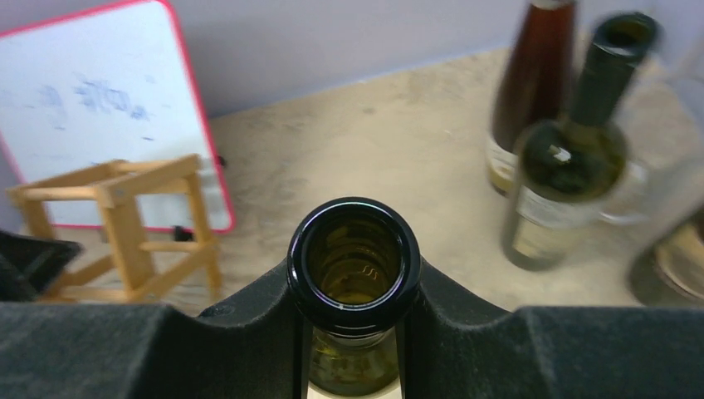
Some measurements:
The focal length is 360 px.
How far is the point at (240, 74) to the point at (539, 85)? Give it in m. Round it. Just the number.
0.48
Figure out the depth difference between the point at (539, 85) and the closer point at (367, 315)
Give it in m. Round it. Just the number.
0.20
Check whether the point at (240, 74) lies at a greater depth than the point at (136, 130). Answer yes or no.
yes
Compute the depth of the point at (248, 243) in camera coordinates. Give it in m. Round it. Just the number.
0.53
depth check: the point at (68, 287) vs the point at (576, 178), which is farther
point at (68, 287)
